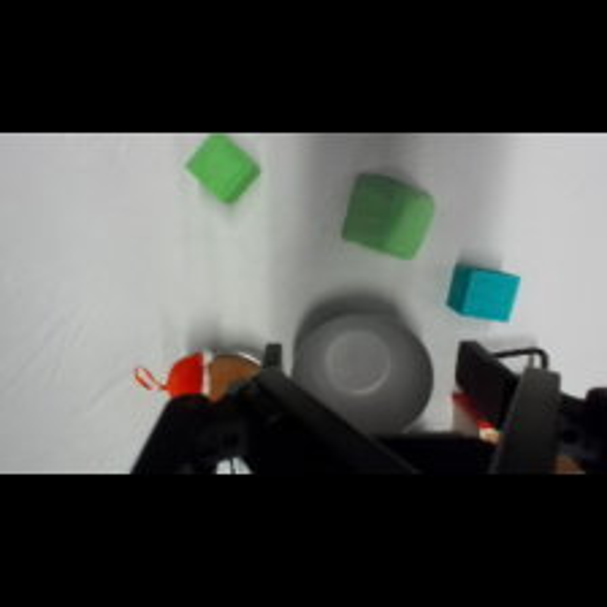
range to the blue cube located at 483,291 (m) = 0.380
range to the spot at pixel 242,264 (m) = 0.434
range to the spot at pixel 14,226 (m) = 0.434
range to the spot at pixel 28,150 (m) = 0.413
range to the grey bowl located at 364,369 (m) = 0.452
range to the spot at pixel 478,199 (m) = 0.404
